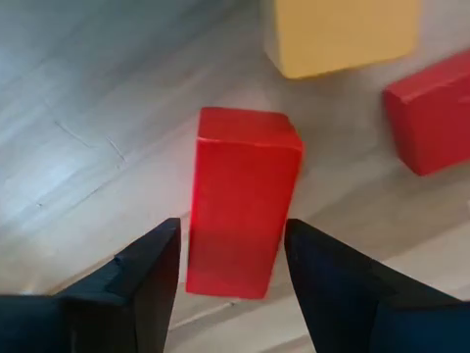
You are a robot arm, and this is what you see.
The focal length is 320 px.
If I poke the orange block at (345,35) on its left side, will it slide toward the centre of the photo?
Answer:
no
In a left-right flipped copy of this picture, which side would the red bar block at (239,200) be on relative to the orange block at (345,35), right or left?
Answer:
right
